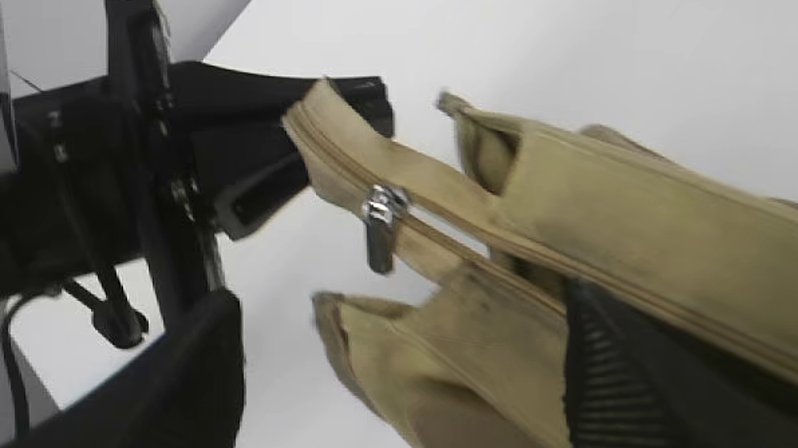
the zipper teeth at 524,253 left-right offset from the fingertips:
Right 1.6 inches.
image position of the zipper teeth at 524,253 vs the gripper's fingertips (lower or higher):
Higher.
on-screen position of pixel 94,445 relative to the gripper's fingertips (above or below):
Below.
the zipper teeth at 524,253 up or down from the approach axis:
Down.
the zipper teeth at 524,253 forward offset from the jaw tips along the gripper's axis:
3.4 inches.
